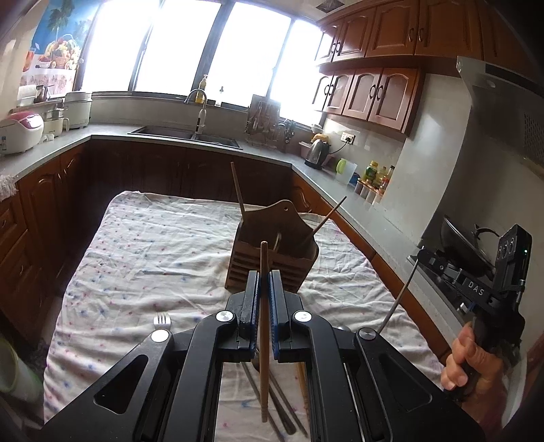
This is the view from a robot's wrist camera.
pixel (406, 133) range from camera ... 827 mm
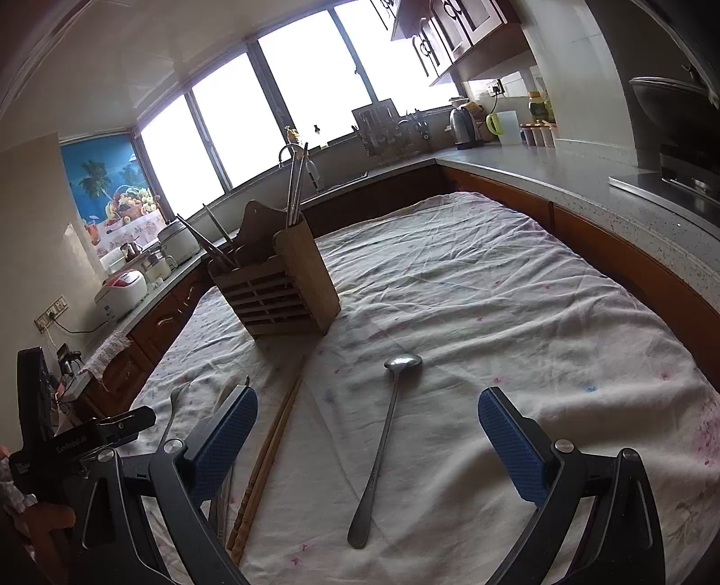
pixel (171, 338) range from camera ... 1102 mm
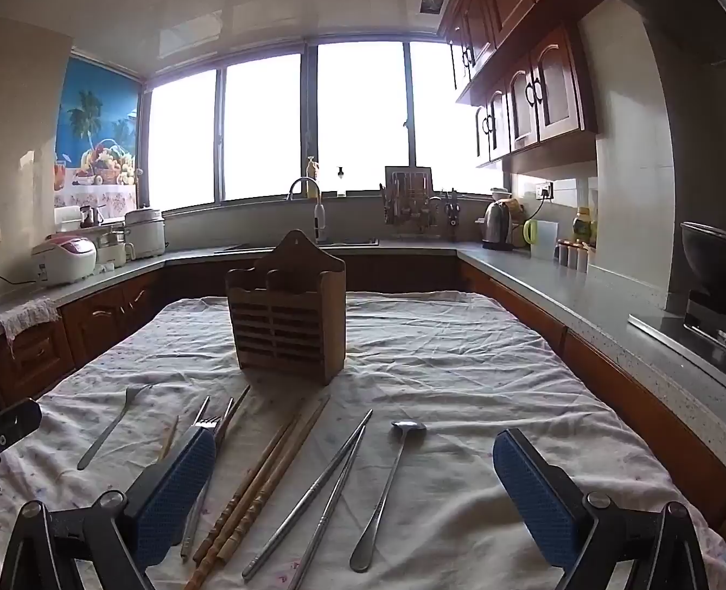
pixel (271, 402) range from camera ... 358 mm
